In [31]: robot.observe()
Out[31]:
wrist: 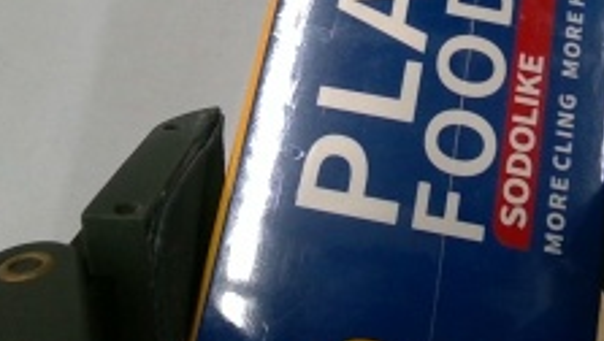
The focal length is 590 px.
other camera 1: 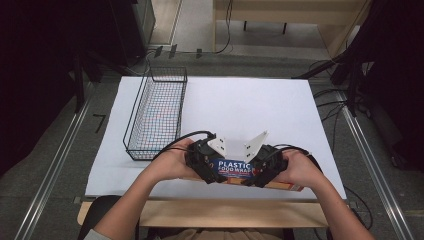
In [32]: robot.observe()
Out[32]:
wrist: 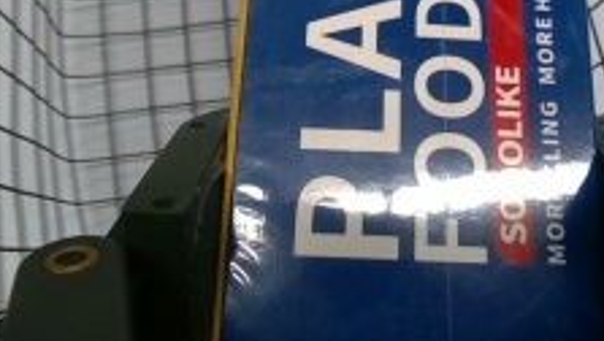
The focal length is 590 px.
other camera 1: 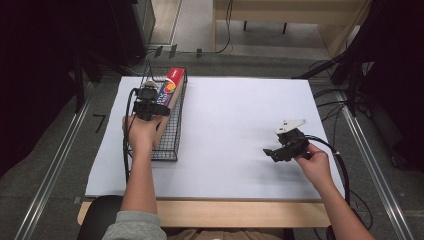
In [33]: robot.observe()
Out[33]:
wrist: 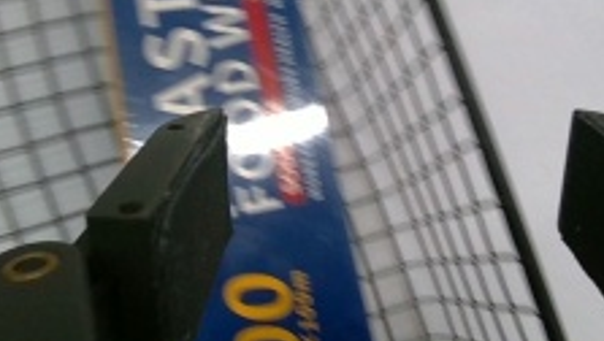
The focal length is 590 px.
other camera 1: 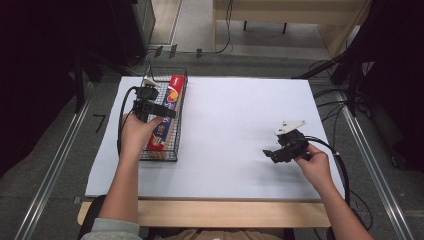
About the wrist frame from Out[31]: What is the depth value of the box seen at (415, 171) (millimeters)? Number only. 79
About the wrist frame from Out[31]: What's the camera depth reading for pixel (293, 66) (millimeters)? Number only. 83
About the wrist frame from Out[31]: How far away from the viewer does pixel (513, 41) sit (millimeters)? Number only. 81
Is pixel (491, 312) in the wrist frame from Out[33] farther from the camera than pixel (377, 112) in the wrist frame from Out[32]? yes
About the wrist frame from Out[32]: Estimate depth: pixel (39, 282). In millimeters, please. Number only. 70
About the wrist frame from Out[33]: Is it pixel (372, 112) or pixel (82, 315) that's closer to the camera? pixel (82, 315)
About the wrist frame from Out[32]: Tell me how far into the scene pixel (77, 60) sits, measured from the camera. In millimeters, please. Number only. 202
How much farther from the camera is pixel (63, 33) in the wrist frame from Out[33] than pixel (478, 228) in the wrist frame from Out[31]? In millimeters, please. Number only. 140
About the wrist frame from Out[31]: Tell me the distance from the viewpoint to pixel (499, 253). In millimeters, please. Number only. 76
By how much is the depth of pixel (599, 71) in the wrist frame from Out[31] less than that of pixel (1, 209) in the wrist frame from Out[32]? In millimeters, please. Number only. 115
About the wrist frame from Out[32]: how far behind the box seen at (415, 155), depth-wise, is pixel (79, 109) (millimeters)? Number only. 115
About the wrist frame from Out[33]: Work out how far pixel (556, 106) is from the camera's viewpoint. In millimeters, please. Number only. 232
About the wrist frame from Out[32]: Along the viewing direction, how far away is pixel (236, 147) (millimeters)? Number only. 87
